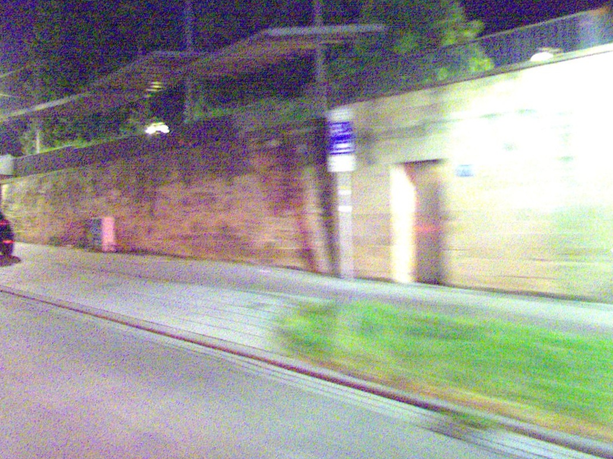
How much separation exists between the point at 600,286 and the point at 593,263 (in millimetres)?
327

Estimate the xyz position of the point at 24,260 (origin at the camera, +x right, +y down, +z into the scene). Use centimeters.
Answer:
(-742, 76, 1684)

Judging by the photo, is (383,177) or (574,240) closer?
(574,240)

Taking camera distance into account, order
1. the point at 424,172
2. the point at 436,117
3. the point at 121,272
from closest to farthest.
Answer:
the point at 436,117, the point at 424,172, the point at 121,272

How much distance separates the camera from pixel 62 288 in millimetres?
11215

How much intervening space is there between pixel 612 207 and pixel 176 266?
9467 millimetres

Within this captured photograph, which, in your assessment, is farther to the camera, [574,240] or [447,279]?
[447,279]

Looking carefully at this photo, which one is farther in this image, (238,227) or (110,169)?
(110,169)

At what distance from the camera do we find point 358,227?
1116 centimetres

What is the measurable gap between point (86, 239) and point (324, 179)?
413 inches

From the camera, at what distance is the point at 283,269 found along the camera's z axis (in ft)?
41.8

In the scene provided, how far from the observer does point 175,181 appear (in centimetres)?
1611

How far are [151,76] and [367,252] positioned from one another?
1475 centimetres

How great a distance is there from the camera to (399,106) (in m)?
10.4

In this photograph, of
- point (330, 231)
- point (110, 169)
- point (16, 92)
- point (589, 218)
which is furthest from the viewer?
point (16, 92)

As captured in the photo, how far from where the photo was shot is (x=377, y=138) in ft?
35.5

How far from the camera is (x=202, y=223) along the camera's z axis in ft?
49.6

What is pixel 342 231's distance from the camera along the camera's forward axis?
11.5m

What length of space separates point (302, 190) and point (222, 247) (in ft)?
9.71

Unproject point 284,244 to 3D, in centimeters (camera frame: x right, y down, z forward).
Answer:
(-46, 30, 1289)

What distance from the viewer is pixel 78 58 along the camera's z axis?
43.0 m

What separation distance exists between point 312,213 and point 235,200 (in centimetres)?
264

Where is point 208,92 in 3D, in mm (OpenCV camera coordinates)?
(-5292, -7325, 32586)
